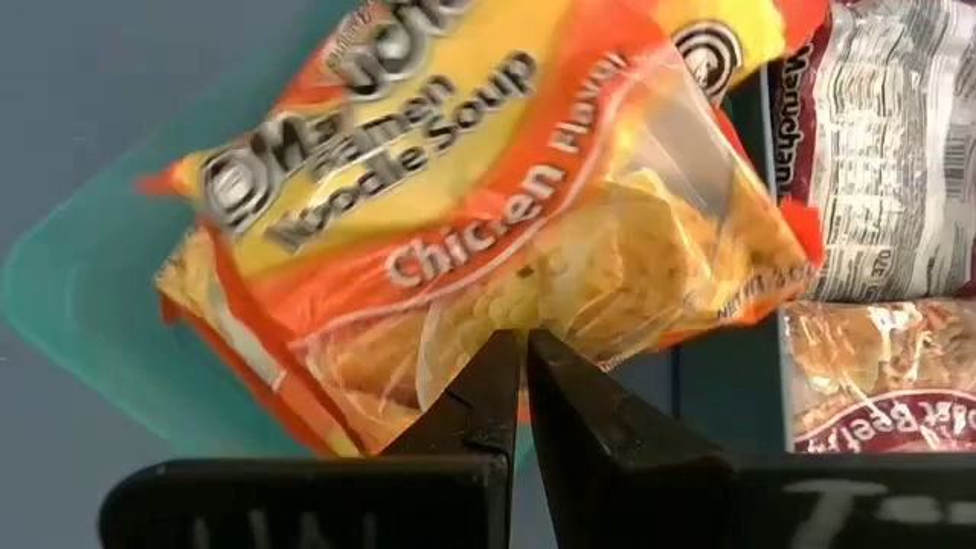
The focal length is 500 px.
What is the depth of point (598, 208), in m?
0.106
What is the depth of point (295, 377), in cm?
11.8
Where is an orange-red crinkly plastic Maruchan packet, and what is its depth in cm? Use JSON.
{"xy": [490, 177], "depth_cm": 10.9}
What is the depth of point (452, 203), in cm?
10.9
